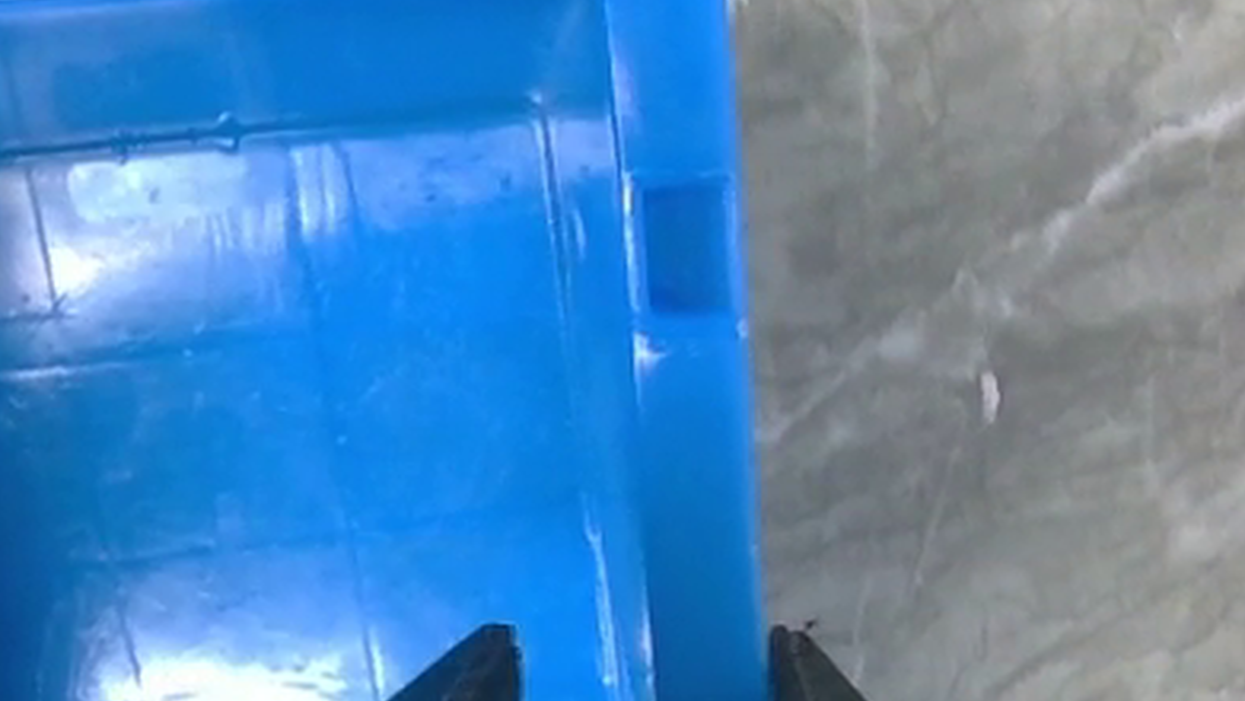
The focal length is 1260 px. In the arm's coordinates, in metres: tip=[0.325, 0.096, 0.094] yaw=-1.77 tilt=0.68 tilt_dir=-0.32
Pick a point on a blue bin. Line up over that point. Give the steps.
Blue bin: at (195, 278)
Spot straight below the gripper: (639, 658)
Error right in the image ≈ -0.068 m
Error up in the image ≈ 0.043 m
Image right, in the arm's axes = (cos(yaw), sin(yaw)) = (cos(-1.77), sin(-1.77)) = (-0.198, -0.980)
Image up, in the arm's axes = (-sin(yaw), cos(yaw)) = (0.980, -0.198)
Move = error right × image right + error up × image up = -0.068 × (-0.198, -0.980) + 0.043 × (0.980, -0.198) = (0.056, 0.058) m
Target = tip + move = (0.325, 0.096) + (0.056, 0.058) = (0.381, 0.154) m
Length of the move = √(0.056² + 0.058²) = 0.081 m
Already lined up (within 0.02 m)? 0.081 ≥ 0.02, so no
